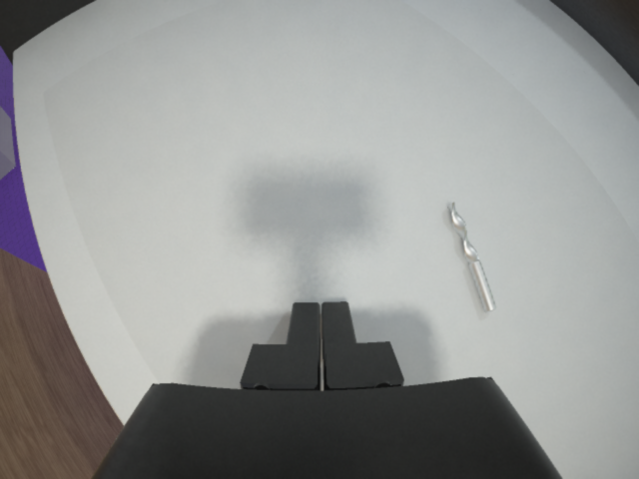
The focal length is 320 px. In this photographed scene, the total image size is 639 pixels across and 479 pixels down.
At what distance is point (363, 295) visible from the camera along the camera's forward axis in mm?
170

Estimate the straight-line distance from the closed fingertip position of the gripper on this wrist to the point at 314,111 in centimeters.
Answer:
13.8

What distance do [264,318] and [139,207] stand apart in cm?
10.2

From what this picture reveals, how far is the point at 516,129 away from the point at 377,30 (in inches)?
6.48

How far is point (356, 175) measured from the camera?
0.646 ft

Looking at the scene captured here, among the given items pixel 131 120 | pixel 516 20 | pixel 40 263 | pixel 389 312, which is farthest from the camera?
pixel 40 263

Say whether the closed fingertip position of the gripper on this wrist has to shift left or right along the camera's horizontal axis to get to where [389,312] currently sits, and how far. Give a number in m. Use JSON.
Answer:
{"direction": "right", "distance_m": 0.038}

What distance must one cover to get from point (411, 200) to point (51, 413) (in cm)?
59.6

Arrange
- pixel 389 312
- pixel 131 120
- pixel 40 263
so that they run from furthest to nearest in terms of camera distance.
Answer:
pixel 40 263 → pixel 131 120 → pixel 389 312

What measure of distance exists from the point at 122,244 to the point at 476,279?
8.35 inches

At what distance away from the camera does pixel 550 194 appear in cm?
21.8

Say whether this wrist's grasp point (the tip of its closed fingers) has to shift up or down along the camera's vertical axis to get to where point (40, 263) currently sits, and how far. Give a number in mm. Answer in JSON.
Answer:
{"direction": "down", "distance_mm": 56}

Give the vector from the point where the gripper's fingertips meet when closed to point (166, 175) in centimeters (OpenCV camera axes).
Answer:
(-9.7, -7.7, 2.1)

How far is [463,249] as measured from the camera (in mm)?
188

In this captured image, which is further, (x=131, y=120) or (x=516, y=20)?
(x=516, y=20)

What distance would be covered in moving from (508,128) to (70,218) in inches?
13.84

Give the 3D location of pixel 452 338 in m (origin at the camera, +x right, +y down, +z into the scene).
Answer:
(0.077, 0.057, 0.166)

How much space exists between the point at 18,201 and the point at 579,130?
5.777 feet

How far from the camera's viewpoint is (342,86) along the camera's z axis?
0.226 meters

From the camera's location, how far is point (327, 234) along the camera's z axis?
0.180 metres

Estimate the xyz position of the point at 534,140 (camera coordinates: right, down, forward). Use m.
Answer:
(0.201, -0.093, 0.240)

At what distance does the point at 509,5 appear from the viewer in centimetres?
38.0

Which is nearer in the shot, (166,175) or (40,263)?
(166,175)

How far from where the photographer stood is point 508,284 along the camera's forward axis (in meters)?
0.183

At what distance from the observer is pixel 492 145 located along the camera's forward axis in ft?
0.742

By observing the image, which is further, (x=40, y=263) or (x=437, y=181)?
(x=40, y=263)

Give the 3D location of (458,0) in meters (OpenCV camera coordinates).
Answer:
(0.202, -0.346, 0.338)
